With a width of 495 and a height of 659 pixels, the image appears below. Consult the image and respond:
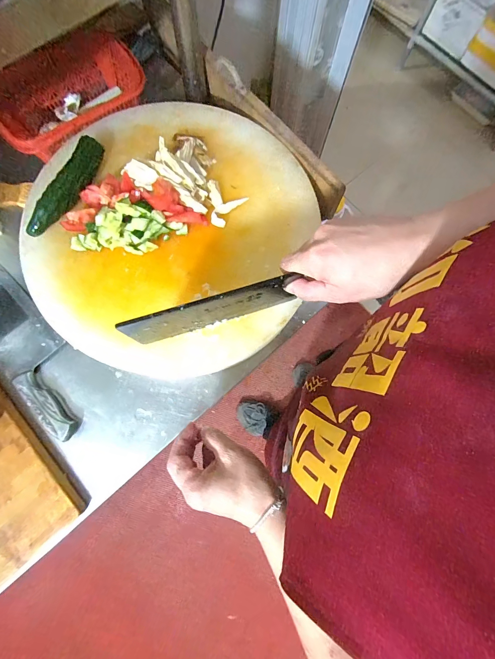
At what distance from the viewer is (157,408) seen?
1.455ft

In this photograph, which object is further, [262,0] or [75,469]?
[262,0]

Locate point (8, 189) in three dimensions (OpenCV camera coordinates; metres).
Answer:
(-0.385, -0.226, 0.495)

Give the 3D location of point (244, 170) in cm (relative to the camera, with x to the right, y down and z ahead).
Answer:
(-0.4, -23.5, 45.3)

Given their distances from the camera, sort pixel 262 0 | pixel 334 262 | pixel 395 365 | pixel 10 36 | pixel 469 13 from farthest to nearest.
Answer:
pixel 469 13 > pixel 262 0 > pixel 10 36 > pixel 334 262 > pixel 395 365

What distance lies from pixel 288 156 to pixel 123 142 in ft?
0.81

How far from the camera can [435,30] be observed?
4.529 feet

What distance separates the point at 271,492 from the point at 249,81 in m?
1.14

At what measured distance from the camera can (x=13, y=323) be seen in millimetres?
455

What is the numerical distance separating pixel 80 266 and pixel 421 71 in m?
1.92

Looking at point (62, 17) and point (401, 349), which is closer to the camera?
point (401, 349)

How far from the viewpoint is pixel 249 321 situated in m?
0.40

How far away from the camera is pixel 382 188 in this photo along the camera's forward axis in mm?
1764

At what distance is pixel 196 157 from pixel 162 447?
1.347 feet

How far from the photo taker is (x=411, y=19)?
1.38 m

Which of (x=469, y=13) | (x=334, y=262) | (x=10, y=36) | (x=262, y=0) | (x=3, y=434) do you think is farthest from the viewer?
(x=469, y=13)

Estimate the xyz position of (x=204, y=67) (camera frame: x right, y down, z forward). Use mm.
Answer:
(-69, -421, 492)

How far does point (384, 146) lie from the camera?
166.8cm

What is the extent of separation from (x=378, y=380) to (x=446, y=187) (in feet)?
6.42

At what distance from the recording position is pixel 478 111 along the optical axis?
1.45m

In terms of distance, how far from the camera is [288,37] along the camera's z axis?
80.9 centimetres

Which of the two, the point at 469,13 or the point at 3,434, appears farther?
the point at 469,13
